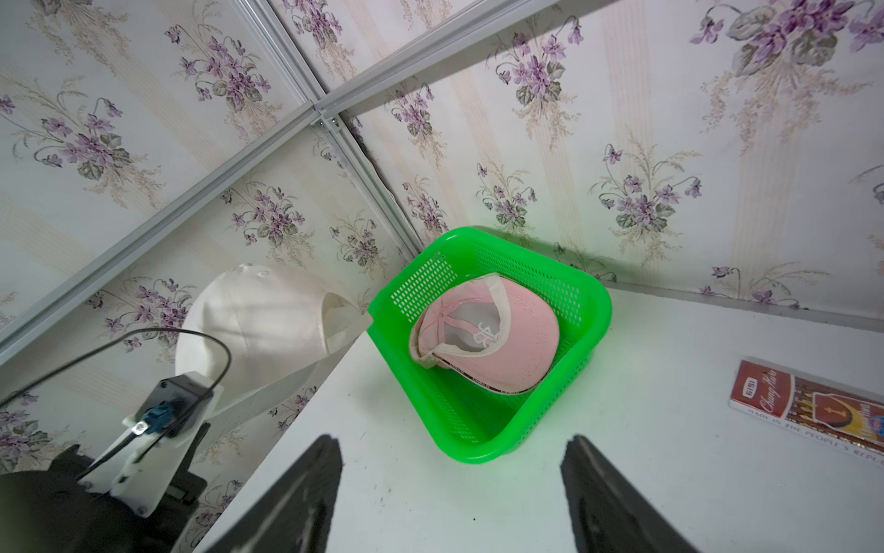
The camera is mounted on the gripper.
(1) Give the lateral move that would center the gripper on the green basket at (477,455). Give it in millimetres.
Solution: Should be 32 mm to the right.
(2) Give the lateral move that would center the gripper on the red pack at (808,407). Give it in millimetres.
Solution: Should be 336 mm to the right.
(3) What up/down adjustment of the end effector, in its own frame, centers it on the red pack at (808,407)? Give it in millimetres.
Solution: The TCP, moving up or down in the tool frame to center on the red pack at (808,407), needs to go 143 mm down.
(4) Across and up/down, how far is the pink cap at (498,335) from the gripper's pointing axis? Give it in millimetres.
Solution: It's 84 mm to the right and 220 mm down in the gripper's frame.
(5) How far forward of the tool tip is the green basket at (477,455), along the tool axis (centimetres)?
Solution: 14 cm or so.
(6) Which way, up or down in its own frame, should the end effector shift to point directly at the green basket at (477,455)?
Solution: You'd move down.
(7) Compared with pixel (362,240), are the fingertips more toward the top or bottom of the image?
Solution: The fingertips are nearer the bottom of the image than pixel (362,240).
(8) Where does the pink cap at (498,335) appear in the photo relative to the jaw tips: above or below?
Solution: In the photo, the pink cap at (498,335) is above the jaw tips.
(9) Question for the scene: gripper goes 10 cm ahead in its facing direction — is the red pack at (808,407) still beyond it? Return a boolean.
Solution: True
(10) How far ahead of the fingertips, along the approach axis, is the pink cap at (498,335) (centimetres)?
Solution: The pink cap at (498,335) is 35 cm ahead.
